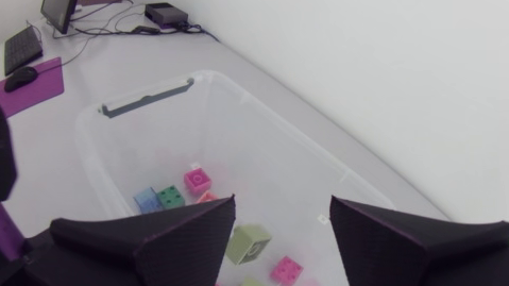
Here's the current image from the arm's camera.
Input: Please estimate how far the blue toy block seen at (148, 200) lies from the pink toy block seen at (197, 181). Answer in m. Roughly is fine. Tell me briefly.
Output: Best guess: 0.09 meters.
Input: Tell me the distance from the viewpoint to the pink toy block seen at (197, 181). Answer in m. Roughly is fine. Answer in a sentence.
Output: It's 0.35 meters away.
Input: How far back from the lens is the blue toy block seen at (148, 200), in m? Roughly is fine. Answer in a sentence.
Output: The blue toy block seen at (148, 200) sits about 0.28 meters away.
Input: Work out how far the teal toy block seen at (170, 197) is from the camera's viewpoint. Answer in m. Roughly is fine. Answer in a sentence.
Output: The teal toy block seen at (170, 197) sits about 0.30 meters away.
